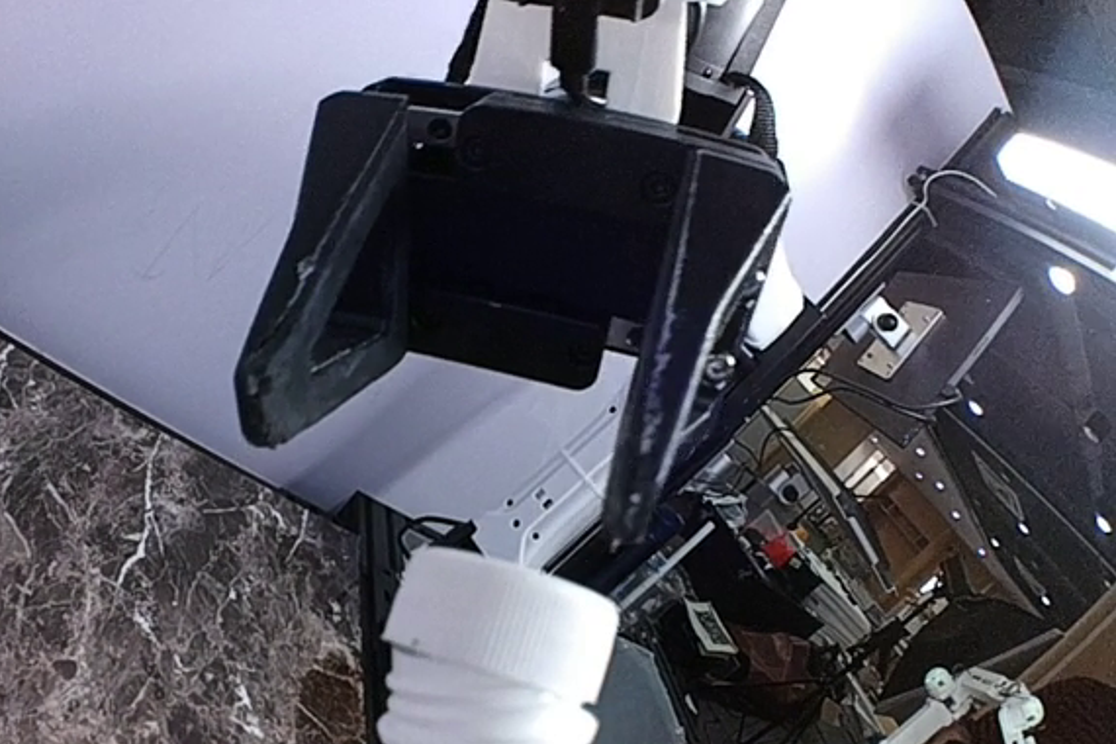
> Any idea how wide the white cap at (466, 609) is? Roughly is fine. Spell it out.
one centimetre
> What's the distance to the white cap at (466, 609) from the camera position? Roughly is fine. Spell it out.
seven centimetres
